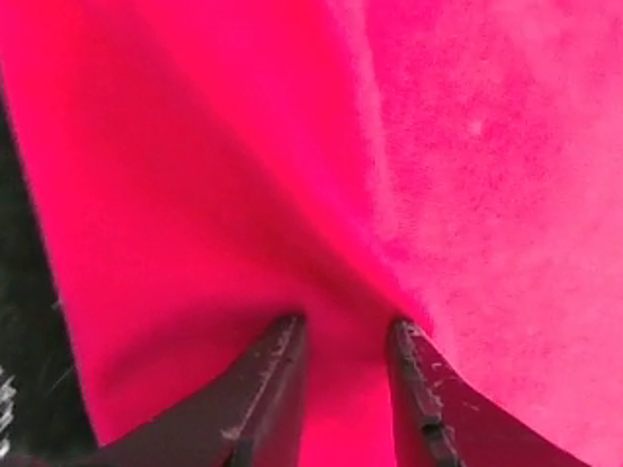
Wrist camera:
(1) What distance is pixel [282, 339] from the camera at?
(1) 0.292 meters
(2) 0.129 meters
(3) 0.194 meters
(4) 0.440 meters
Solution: 2
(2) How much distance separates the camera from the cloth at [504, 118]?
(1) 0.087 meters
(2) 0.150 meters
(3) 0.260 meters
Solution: 2
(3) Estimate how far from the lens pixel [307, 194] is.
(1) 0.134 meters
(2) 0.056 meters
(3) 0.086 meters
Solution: 1
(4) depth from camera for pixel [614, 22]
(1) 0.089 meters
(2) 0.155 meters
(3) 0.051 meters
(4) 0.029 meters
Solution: 2
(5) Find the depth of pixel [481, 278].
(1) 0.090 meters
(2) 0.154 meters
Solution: 2
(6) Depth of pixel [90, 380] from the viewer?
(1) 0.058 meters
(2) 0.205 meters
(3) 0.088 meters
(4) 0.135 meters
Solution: 4
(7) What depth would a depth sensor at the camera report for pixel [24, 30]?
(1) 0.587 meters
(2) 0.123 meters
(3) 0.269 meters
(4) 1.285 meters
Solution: 2
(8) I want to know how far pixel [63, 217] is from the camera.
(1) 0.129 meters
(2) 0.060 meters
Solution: 1
